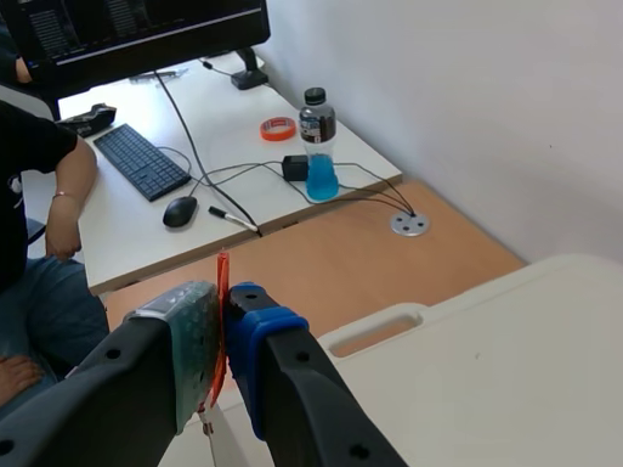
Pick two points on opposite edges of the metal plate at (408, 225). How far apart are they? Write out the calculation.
Physical span ≈ 7.1 cm
Opposite edges: (391, 224), (429, 224)
Apparent span = 429 − 391 = 38 px
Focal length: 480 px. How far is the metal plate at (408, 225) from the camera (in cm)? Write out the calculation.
Distance = focal length × physical span / apparent span = 480 × 7.1 / 38 = 89.7 cm
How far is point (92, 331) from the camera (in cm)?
120.3
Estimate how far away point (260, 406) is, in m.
0.108
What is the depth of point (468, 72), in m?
0.775
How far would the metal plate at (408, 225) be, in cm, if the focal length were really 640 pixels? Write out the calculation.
Distance = focal length × physical span / apparent span = 640 × 7.1 / 38 = 119.6 cm
